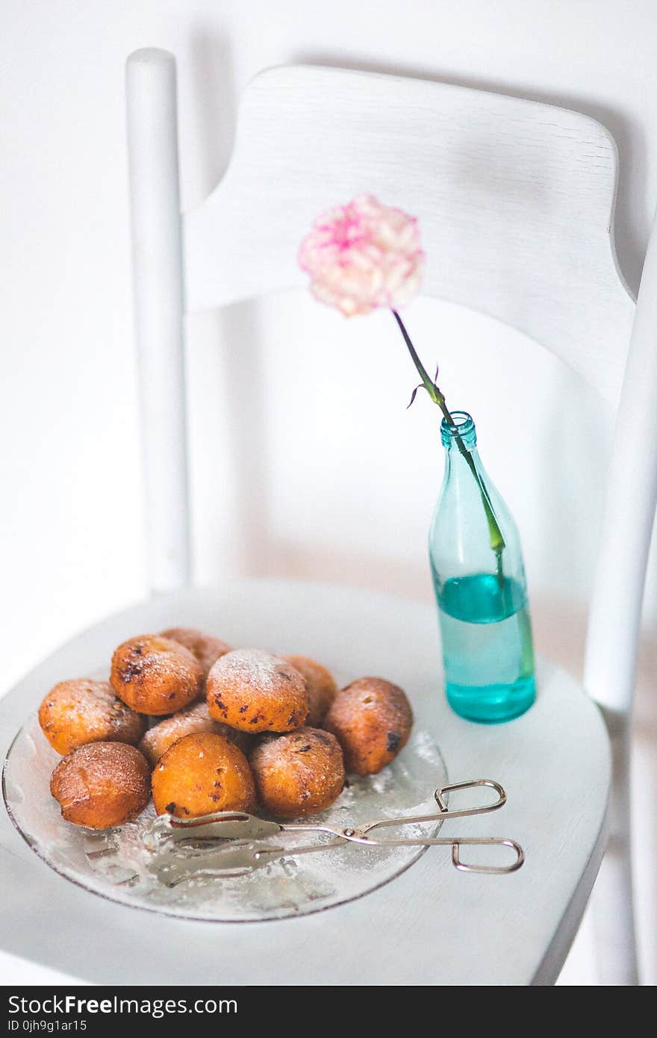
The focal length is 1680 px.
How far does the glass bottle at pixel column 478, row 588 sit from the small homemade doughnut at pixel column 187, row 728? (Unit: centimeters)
17.8 centimeters
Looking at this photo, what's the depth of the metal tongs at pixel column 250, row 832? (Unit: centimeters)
83.4 centimeters
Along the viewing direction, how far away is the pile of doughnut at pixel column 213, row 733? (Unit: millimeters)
857 millimeters
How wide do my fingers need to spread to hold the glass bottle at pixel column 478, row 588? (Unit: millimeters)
48 millimeters
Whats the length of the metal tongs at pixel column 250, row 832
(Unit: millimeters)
183 millimeters
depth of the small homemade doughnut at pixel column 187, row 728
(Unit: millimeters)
875 millimeters
